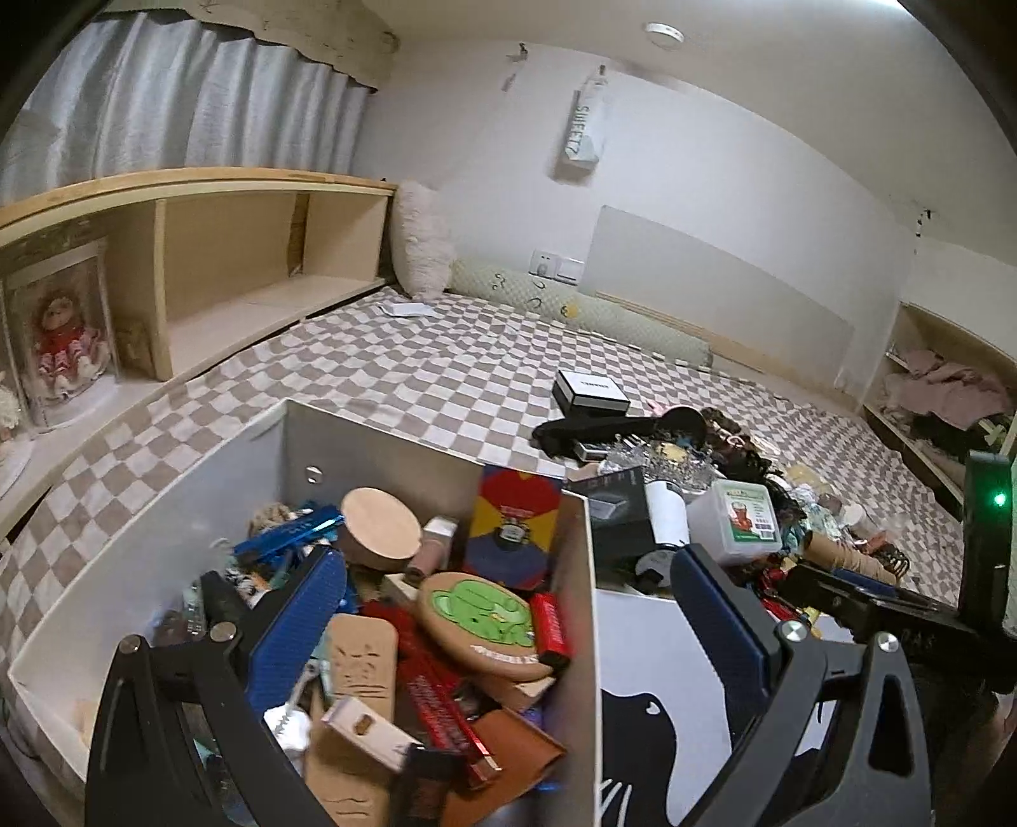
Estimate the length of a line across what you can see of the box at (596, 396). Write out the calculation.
True size ≈ 14.0 cm
Edge pixels: (552, 390), (629, 401)
Apparent size = √((629 − 552)² + (401 − 390)²) = 78 px
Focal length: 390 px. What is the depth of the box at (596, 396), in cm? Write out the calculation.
Depth = focal length × true size ÷ apparent size = 390 × 14.0 ÷ 78 = 70.0 cm
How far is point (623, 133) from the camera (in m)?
0.936
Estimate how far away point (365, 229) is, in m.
0.892
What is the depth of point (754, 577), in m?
0.393
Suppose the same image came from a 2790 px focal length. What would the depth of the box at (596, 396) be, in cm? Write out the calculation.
Depth = focal length × true size ÷ apparent size = 2790 × 14.0 ÷ 78 = 500.8 cm
